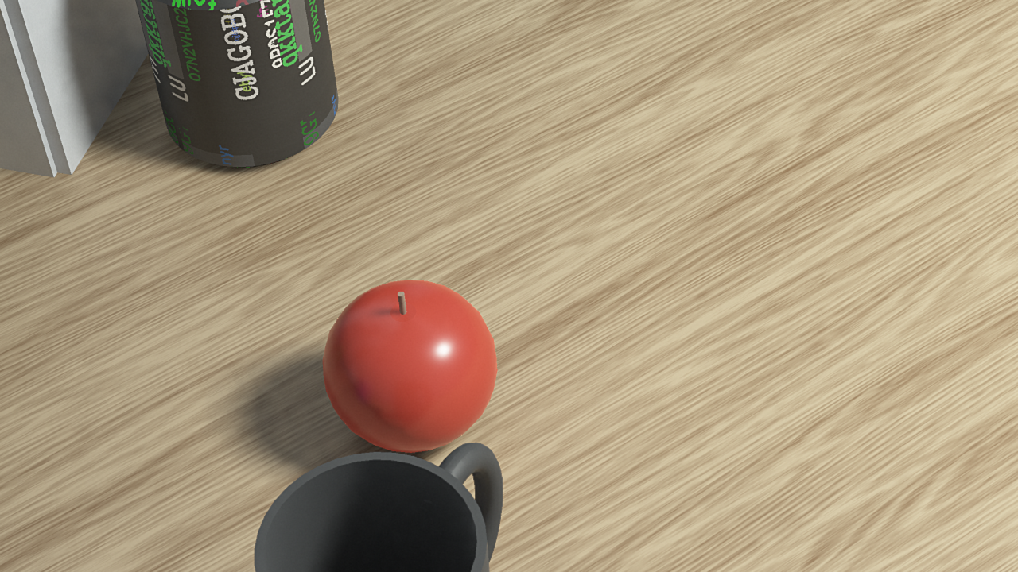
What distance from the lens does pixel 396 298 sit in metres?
0.677

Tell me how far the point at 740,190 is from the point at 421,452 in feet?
0.651

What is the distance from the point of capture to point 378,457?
0.566 metres

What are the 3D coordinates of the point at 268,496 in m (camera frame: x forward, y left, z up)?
(0.693, 0.093, -0.082)

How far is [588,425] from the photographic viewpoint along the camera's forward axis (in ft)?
2.330

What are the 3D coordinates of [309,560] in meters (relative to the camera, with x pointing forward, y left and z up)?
(0.587, 0.066, -0.090)

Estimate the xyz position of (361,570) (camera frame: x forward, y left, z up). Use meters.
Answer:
(0.609, 0.050, -0.097)

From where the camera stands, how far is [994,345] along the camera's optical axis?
2.393 ft

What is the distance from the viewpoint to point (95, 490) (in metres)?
0.698

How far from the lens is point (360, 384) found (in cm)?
66.6

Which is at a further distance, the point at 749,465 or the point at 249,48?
the point at 249,48

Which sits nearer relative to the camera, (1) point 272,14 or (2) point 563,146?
(1) point 272,14

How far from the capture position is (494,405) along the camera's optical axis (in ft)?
2.359

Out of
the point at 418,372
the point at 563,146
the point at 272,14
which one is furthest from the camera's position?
the point at 563,146

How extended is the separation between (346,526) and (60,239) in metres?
0.271

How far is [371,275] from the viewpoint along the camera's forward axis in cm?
77.1

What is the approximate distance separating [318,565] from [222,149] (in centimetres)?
27.1

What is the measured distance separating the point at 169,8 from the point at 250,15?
0.112ft

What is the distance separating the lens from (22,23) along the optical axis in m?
0.757

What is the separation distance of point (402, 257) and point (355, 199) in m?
0.043

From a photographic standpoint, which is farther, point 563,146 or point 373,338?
point 563,146

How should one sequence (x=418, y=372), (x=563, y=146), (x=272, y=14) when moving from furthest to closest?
(x=563, y=146), (x=272, y=14), (x=418, y=372)

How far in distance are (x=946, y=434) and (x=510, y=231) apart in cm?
20.8
